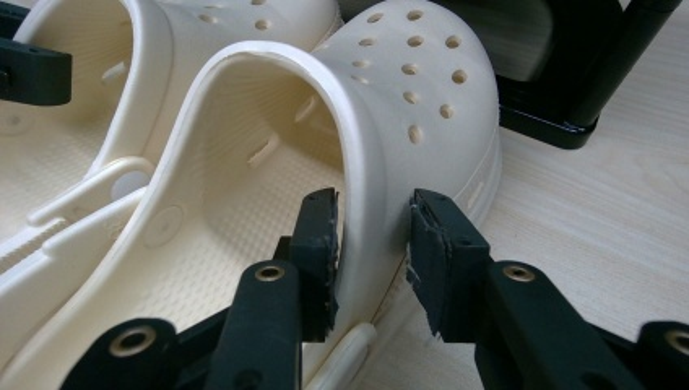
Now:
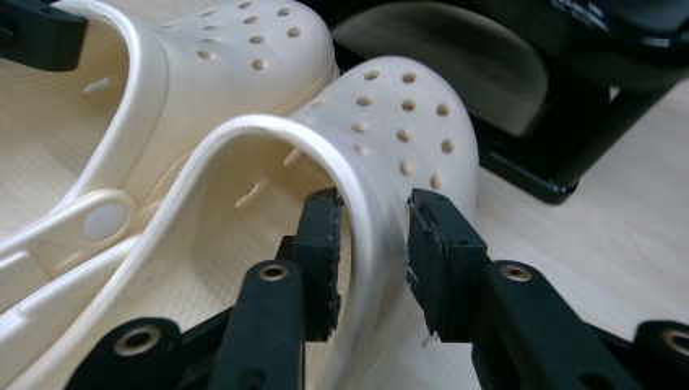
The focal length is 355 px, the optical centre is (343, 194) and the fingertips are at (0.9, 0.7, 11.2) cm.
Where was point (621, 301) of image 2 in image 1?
[663, 242]
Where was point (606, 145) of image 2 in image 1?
[623, 69]
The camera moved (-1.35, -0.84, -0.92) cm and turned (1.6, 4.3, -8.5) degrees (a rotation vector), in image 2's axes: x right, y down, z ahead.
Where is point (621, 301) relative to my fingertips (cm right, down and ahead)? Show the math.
Match in image 1: (663, 242)
Lens distortion: small
With the camera's turn undone = (663, 242) rotated by (-1.6, -4.3, 8.5) degrees = (609, 291)
Disparity in x = 609 - 621 = -12 px
Pixels from centre = 609 - 343 = 266 px
Depth = (focal length · move right - pixels from centre · move ahead) / disparity = (355 · (-1.35) - 266 · (-0.92)) / (-12) = (-479.25 - (-244.72)) / (-12) = -234.53 / (-12) = 19.5 cm
Right of the camera ≈ 15.5 cm
Down from the camera ≈ 5.9 cm
From the fingertips = (right, down, depth) - fingertips = (15.5, 5.9, 19.5) - (0.9, 0.7, 11.2) = (14.6, 5.2, 8.3) cm
Between the fingers? no
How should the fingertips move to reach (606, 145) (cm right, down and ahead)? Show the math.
Match in image 1: (623, 69)
Lens distortion: small
With the camera's turn undone = (623, 69) rotated by (-1.6, -4.3, 8.5) degrees = (594, 125)
Disparity in y = 125 - 145 = -20 px
Pixels from centre = 125 - 194 = -69 px
Depth = (focal length · move down - pixels from centre · move ahead) / disparity = (355 · (-0.84) - (-69) · (-0.92)) / (-20) = (-298.2 - 63.48) / (-20) = -361.68 / (-20) = 18.1 cm
Right of the camera ≈ 13.6 cm
Down from the camera ≈ -2.5 cm
From the fingertips = (right, down, depth) - fingertips = (13.6, -2.5, 18.1) - (0.9, 0.7, 11.2) = (12.7, -3.2, 6.9) cm
Between the fingers? no
